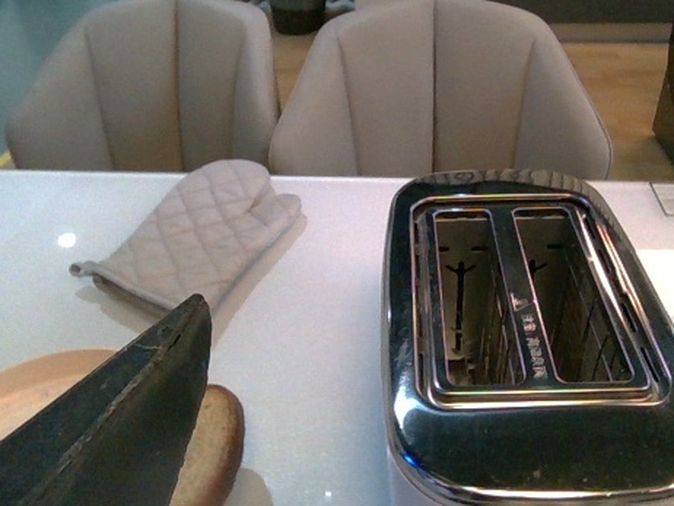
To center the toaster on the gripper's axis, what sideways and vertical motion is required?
Translate 6.5 cm right and 14.7 cm down.
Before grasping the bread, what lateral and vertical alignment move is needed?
Approximately 13.2 cm left and 26.6 cm down.
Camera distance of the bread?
I'd say 37.3 cm.
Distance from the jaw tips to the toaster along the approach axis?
15.1 cm or so.
